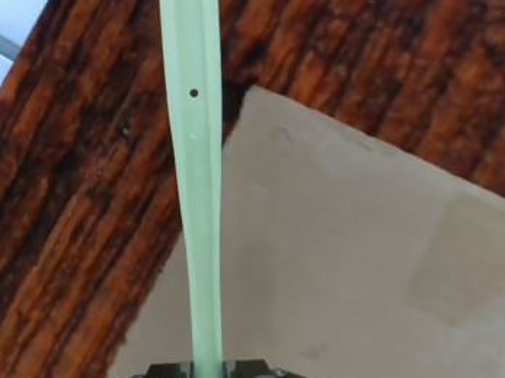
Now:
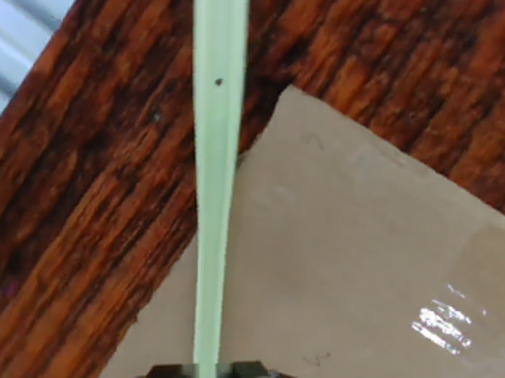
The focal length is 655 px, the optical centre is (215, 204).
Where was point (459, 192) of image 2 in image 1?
[428, 168]
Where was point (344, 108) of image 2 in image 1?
[308, 102]
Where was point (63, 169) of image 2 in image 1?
[35, 195]
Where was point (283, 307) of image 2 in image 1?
[275, 305]
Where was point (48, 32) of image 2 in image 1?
[10, 59]
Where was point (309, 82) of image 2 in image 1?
[271, 81]
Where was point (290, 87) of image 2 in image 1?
[254, 88]
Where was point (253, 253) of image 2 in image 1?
[239, 254]
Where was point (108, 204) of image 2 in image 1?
[83, 226]
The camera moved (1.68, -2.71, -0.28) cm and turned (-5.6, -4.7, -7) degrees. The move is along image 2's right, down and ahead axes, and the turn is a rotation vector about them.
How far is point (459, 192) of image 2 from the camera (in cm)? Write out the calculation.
Match in image 1: (428, 168)
Lens distortion: small
With the camera's turn undone = (428, 168) rotated by (5.6, 4.7, 7) degrees = (498, 132)
Shift in y = 132 − 192 = -60 px
Pixels from centre = 132 − 204 = -72 px
Depth = (focal length × move down − pixels from centre × move ahead) / shift = (655 × (-2.71) − (-72) × (-0.28)) / (-60) = (-1775.05 − 20.16) / (-60) = -1795.21 / (-60) = 29.9 cm
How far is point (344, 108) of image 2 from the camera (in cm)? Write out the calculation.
Match in image 1: (308, 102)
Lens distortion: small
With the camera's turn undone = (308, 102) rotated by (5.6, 4.7, 7) degrees = (382, 49)
Shift in y = 49 − 108 = -59 px
Pixels from centre = 49 − 204 = -155 px
Depth = (focal length × move down − pixels from centre × move ahead) / shift = (655 × (-2.71) − (-155) × (-0.28)) / (-59) = (-1775.05 − 43.4) / (-59) = -1818.45 / (-59) = 30.8 cm
